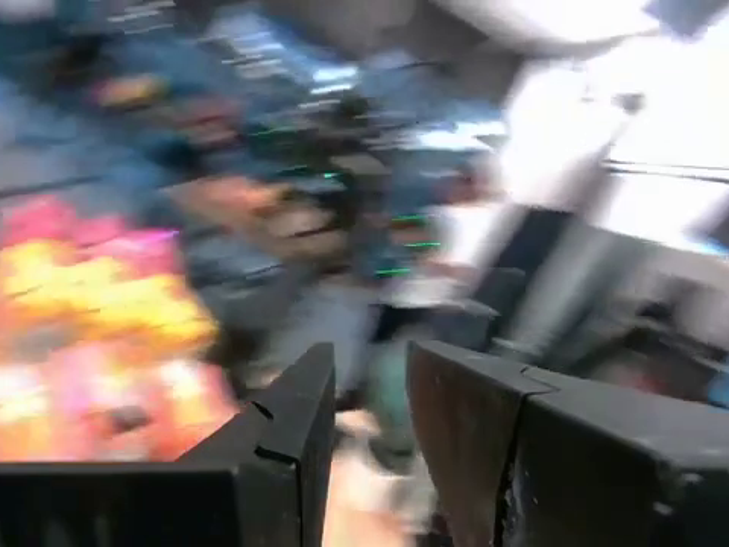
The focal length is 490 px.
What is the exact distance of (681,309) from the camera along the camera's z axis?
254.2cm

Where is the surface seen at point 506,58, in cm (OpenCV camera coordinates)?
(97.4, -148.8, 349.7)

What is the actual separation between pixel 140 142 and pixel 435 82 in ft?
6.587

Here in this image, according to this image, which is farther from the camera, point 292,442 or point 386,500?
point 386,500

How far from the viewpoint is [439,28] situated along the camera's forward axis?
3.429 m

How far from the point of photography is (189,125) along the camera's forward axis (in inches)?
121.68

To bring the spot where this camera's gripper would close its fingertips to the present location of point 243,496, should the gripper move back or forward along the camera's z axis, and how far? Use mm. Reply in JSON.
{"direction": "back", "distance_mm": 70}

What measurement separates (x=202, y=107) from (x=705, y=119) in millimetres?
3433

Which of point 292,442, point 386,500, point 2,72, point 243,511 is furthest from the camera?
point 2,72

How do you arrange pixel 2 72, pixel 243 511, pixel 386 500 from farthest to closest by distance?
pixel 2 72, pixel 386 500, pixel 243 511

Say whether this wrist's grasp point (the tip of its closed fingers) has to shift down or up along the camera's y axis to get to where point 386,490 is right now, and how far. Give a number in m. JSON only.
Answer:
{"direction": "down", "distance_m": 0.311}

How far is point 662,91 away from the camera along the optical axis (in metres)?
3.579

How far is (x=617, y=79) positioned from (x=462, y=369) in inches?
162.20

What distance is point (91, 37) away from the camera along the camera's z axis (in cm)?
305.9

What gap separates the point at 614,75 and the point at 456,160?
1261mm

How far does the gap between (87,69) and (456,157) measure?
251.3cm

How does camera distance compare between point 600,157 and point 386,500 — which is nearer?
point 386,500

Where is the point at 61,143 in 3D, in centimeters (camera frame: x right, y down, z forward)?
(-193.2, -83.0, 297.0)

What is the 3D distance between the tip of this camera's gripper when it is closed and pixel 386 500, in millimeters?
720

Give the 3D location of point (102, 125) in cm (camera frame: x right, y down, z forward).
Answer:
(-168.5, -95.3, 302.2)

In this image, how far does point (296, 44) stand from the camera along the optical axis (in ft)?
10.810

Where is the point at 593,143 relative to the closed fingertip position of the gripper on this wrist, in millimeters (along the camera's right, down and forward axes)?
(1597, -934, 3489)

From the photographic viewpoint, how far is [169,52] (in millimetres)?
3113

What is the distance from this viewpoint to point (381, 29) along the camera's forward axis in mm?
3371

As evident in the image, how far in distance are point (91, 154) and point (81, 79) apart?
508mm

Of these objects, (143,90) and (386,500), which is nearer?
(386,500)

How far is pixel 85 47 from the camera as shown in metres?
3.050
